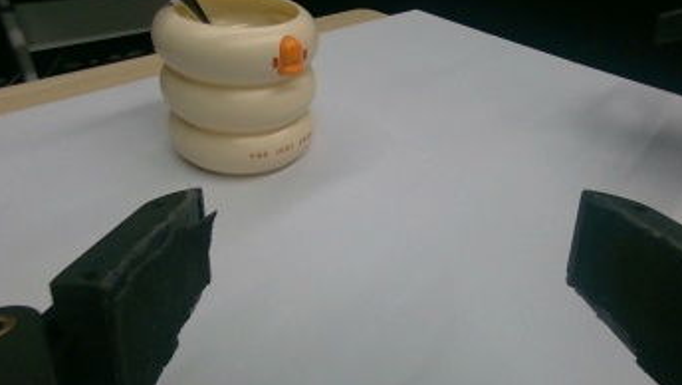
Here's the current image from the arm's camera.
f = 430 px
What is the Euclidean distance between the spot at pixel (673, 195) and the cup at (238, 84) (cm)? Answer in JSON.
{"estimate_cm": 33.6}
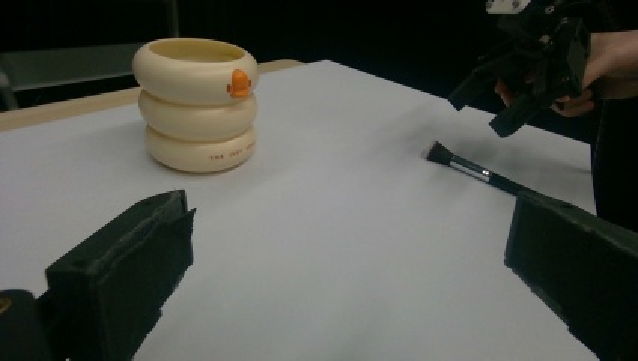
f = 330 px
What is the Euclidean distance between the holder at (197, 103) and the spot at pixel (425, 136) (cm)? Answer in JSON.
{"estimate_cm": 30.8}
